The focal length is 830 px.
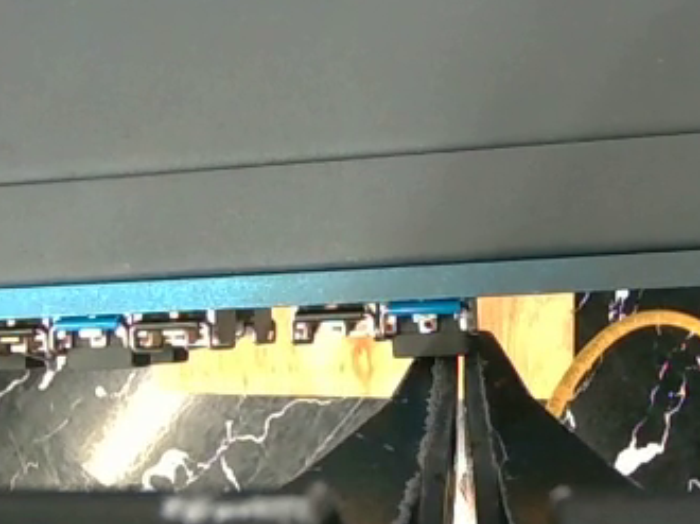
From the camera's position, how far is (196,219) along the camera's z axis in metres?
0.128

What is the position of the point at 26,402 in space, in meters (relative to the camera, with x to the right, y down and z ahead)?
(-0.178, 0.077, 0.492)

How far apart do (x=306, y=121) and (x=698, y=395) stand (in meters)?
0.346

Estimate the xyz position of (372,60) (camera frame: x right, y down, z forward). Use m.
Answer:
(0.003, -0.030, 0.122)

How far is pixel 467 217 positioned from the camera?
0.116 meters

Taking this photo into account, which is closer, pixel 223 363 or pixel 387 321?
pixel 387 321

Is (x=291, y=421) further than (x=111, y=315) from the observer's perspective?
Yes

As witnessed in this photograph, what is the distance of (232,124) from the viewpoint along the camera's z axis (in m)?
0.127

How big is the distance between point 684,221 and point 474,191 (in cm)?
2.9

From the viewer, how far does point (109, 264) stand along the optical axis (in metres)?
0.131

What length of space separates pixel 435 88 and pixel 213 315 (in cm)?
5.1

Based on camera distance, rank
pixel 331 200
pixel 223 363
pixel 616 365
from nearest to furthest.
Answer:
1. pixel 331 200
2. pixel 616 365
3. pixel 223 363

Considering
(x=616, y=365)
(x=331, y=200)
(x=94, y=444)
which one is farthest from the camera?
(x=94, y=444)

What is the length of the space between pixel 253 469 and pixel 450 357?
35.1 centimetres

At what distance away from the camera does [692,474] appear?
1.321ft

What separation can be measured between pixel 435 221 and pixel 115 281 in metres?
0.050

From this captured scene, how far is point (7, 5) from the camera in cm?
13.9

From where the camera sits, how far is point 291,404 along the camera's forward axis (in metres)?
0.453

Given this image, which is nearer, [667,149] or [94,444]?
[667,149]

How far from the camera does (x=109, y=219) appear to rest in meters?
0.132

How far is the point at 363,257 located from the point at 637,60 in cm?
4.8

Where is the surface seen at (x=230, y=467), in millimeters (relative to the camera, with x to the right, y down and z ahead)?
(-63, 110, 461)

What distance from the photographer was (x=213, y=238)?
0.127 metres
